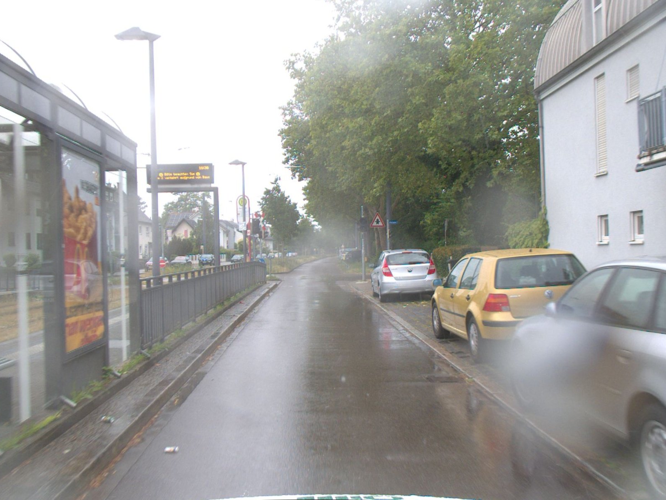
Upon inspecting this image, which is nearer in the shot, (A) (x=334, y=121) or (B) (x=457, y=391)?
(B) (x=457, y=391)

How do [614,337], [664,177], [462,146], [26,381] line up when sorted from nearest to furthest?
1. [614,337]
2. [26,381]
3. [664,177]
4. [462,146]

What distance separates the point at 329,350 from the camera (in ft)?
34.7

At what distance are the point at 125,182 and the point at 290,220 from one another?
53.7 meters

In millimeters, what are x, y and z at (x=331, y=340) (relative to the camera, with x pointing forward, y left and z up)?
(11664, 32, -1495)

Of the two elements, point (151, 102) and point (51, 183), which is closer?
point (51, 183)

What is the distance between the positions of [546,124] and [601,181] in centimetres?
397

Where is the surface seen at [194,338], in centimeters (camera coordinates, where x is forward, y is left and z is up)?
(1132, 235, -143)

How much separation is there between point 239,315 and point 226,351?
505cm

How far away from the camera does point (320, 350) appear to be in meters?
10.6

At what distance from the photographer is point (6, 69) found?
176 inches

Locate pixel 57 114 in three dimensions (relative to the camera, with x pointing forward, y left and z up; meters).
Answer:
(5.61, 2.32, 1.09)

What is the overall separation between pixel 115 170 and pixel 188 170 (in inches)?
338

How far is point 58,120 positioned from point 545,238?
16.7 m

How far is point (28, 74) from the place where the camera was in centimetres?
495

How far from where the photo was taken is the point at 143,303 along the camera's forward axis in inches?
328

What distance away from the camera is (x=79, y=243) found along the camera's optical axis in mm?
5996

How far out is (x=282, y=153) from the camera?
5622 cm

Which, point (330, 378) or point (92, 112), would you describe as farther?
point (330, 378)

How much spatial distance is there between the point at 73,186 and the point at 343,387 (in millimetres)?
3677

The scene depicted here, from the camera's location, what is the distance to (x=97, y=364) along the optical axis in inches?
259

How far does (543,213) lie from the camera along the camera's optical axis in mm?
19895

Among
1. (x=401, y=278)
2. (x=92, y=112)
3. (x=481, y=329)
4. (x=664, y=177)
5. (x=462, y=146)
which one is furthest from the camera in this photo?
(x=462, y=146)
